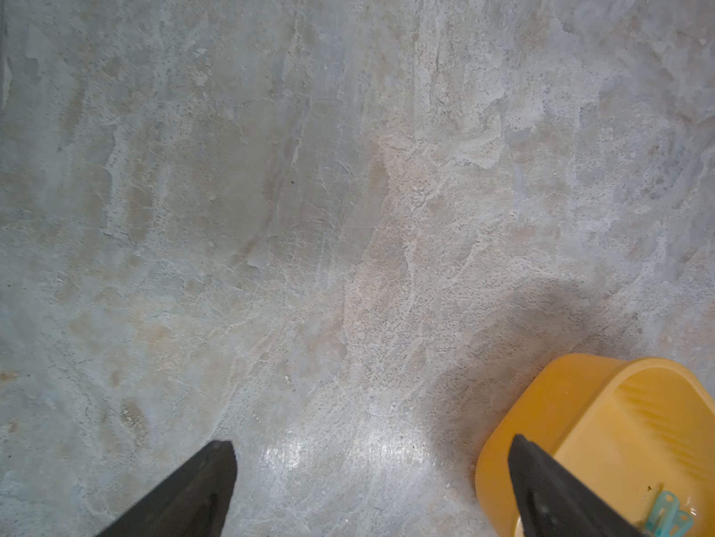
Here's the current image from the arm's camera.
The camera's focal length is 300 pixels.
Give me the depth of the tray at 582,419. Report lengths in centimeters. The camera is 15.8 centimeters from the tray at 582,419.
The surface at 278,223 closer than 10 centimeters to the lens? No
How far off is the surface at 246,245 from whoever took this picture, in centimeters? The camera is 20.0 centimeters from the surface at 246,245.
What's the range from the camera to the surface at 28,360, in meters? That's 0.184 meters.
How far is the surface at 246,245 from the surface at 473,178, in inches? Around 6.6 inches.
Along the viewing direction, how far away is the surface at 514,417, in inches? It's roughly 8.1 inches from the lens.
